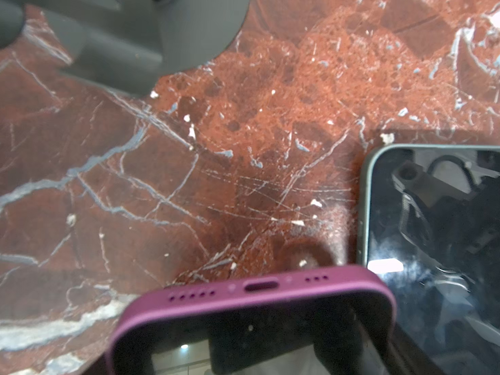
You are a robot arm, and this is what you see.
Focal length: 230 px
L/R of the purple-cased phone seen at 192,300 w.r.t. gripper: left
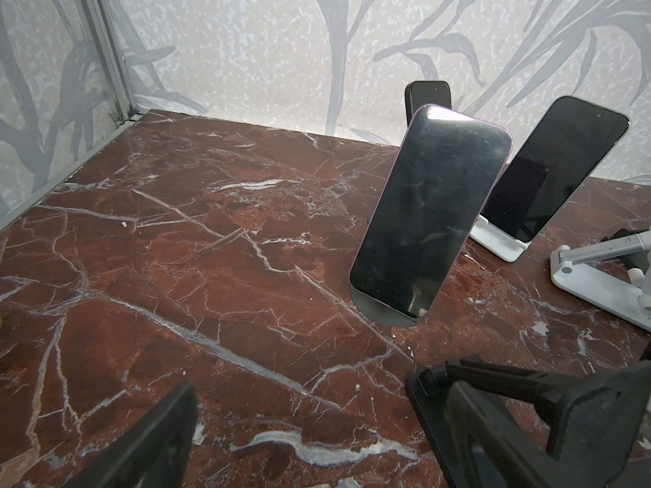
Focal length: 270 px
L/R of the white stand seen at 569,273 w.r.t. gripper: right
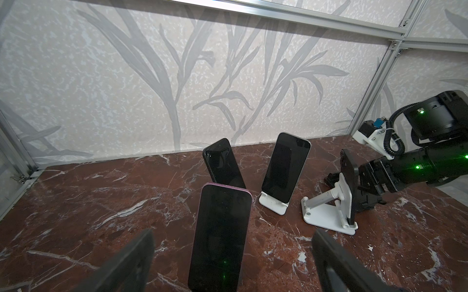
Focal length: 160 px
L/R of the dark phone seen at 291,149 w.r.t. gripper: right
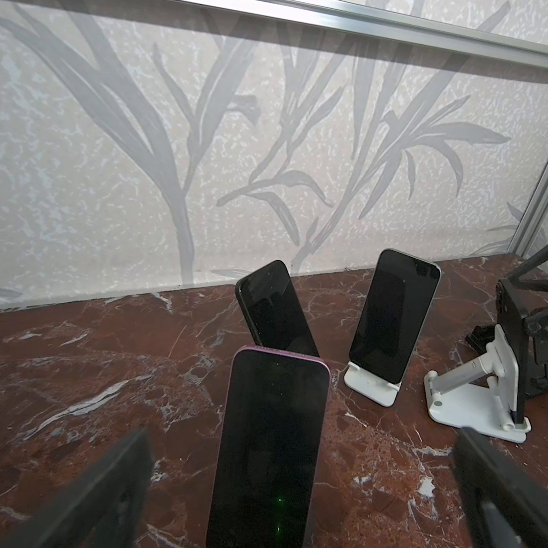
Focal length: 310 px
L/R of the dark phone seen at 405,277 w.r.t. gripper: right
